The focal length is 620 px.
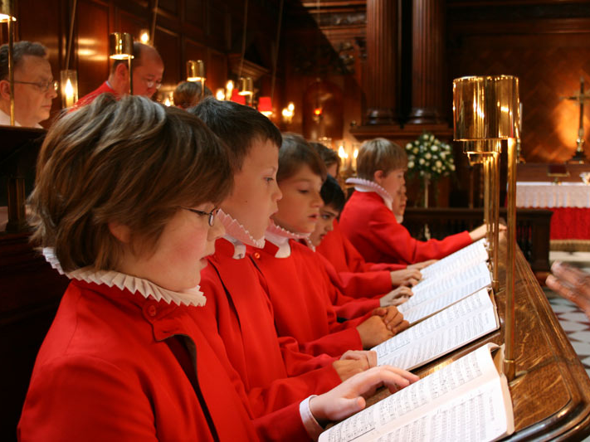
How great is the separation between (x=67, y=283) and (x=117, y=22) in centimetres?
514

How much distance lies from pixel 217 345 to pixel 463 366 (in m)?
0.48

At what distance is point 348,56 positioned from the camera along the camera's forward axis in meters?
10.6

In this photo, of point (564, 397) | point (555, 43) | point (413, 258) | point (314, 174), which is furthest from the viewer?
point (555, 43)

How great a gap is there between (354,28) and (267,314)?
966 cm

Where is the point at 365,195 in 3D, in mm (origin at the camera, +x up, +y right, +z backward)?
(148, 405, -3557)

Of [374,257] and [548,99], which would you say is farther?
[548,99]

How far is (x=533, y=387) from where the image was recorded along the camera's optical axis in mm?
931

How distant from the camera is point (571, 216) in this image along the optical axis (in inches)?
329

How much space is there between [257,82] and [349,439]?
9.46 meters

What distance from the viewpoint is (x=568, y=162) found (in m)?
9.77

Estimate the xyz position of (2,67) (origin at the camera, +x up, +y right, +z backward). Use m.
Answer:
(0.70, -1.34, -2.87)

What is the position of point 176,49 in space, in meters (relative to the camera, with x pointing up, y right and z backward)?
(2.03, -1.40, -7.35)

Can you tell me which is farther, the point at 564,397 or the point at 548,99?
the point at 548,99

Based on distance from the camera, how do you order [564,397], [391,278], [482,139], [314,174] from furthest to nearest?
[391,278] > [314,174] > [482,139] > [564,397]

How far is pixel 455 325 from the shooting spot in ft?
4.82

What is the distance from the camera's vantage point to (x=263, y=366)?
1491 mm

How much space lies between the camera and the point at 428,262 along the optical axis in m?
3.02

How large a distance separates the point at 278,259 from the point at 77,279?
0.98 metres

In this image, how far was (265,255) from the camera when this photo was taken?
1.85 metres

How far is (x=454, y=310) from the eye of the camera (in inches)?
64.2

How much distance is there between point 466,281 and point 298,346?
607mm

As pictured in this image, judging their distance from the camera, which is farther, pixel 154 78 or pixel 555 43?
pixel 555 43
